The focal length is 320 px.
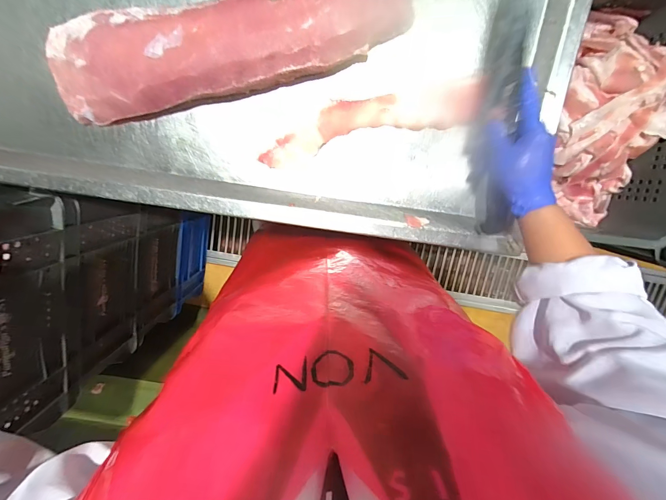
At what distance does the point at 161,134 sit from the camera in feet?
1.654

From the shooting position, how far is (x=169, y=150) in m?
0.508

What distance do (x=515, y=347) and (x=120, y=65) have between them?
2.064 ft

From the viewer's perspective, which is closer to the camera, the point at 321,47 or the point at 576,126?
the point at 321,47

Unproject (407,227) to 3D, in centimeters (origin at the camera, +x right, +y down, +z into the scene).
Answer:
(11.5, -3.5, 50.1)

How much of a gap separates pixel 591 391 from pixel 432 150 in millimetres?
360

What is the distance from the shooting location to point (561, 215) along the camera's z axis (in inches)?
14.83

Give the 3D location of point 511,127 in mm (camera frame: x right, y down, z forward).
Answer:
(226, -154, 409)

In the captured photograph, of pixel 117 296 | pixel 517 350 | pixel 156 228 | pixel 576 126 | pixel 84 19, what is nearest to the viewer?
pixel 517 350

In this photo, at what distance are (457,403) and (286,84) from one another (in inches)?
18.22

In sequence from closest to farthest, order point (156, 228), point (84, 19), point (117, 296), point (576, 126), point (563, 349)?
point (563, 349), point (84, 19), point (576, 126), point (117, 296), point (156, 228)

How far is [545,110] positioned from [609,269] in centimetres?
25.4

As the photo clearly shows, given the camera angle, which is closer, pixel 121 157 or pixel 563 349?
pixel 563 349

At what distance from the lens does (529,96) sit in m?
0.388

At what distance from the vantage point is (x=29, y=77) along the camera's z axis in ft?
1.613

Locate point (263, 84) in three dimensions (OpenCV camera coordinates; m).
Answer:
(-0.099, -0.235, 0.462)

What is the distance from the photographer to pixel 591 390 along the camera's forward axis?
0.951 feet

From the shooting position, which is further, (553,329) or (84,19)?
(84,19)

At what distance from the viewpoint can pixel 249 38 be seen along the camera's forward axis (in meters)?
0.417

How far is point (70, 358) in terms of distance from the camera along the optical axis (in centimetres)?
69.3

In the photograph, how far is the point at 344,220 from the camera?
0.507 meters

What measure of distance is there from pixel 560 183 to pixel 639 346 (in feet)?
1.819

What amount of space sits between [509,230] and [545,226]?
0.385 ft
